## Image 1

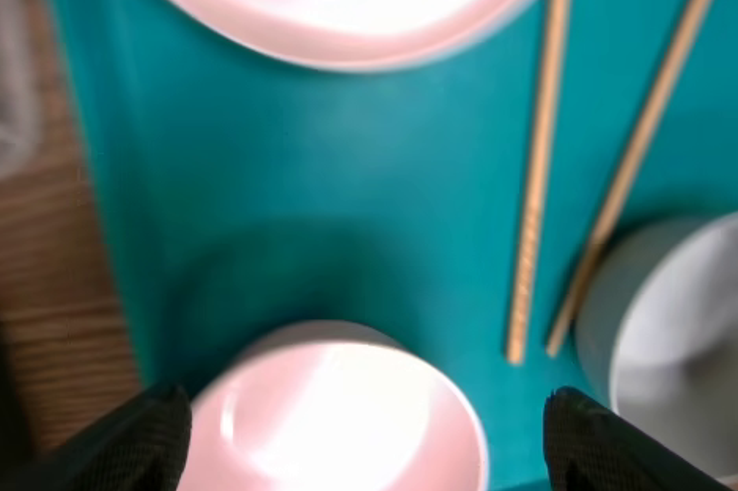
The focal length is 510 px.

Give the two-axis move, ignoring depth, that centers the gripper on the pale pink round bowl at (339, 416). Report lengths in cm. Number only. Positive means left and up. (1.3, -10.5)
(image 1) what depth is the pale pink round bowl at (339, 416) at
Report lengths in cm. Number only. 22.9
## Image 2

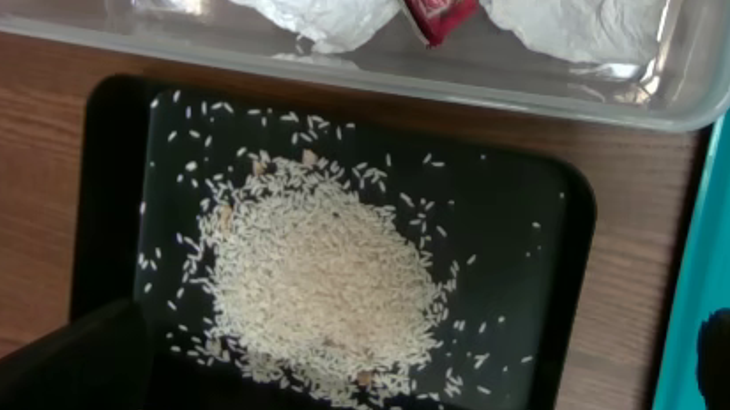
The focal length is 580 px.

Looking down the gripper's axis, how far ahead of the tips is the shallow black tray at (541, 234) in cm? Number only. 17.6
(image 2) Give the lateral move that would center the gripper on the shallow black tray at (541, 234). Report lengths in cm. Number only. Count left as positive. -6.0
